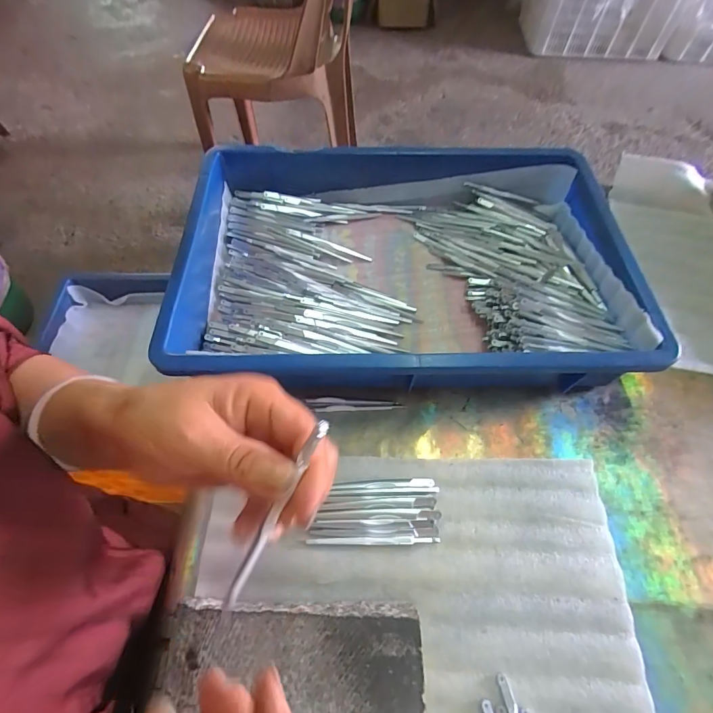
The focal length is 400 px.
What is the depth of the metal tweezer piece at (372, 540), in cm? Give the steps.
Opposite edges: (306, 543), (440, 539)
Real span ≈ 10.6 cm
Apparent span = √((440 − 306)² + (543 − 539)²) = 134 px
Distance = focal length × real span ÷ apparent span = 400 × 10.6 ÷ 134 = 31.6 cm
